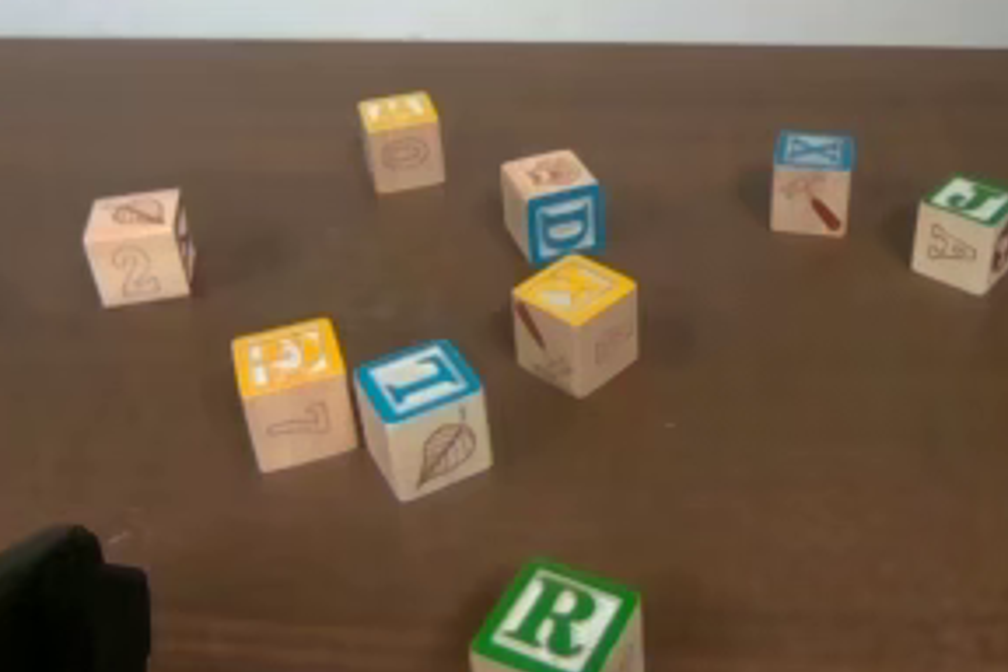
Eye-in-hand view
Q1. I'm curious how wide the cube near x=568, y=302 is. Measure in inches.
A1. approximately 1.5 in

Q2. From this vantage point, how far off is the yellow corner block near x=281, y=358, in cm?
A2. approximately 34.2 cm

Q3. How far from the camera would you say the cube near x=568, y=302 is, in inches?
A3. approximately 14.4 in

